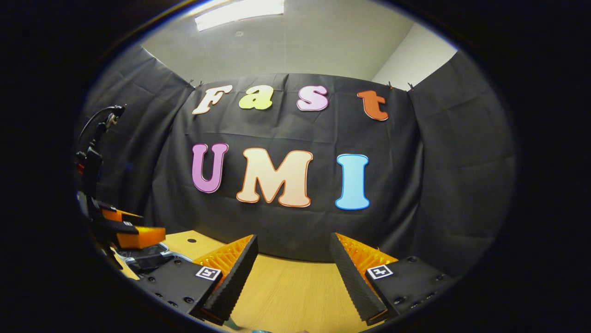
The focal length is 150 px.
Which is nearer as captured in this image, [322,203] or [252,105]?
[322,203]

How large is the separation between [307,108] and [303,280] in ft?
3.33

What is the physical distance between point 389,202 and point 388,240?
25.6 centimetres

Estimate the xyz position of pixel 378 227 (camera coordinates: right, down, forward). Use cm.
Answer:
(42.3, 33.2, 61.6)

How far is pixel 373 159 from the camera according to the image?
0.69 meters

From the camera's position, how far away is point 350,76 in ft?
7.04

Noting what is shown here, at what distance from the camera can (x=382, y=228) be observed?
0.62m

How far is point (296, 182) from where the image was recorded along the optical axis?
2.299 feet

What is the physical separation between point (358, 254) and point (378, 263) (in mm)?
24

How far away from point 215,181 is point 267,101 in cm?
63.8

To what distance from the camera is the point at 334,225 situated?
63.2 cm

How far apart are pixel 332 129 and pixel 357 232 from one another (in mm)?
624

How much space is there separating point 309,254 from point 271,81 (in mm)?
1292

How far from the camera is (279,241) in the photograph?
648 mm

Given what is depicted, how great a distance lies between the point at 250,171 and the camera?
713 mm

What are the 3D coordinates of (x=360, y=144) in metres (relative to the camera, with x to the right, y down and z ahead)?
(0.345, -0.153, 0.728)

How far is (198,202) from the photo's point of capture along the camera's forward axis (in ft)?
2.28

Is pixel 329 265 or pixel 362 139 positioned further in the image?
pixel 362 139

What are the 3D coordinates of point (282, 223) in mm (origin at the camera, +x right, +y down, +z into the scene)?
(-65, 287, 659)

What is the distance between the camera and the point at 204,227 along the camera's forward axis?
69.8cm

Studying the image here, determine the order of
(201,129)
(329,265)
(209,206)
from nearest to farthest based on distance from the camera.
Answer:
(329,265) → (209,206) → (201,129)

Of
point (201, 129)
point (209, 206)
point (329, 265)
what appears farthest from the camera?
point (201, 129)
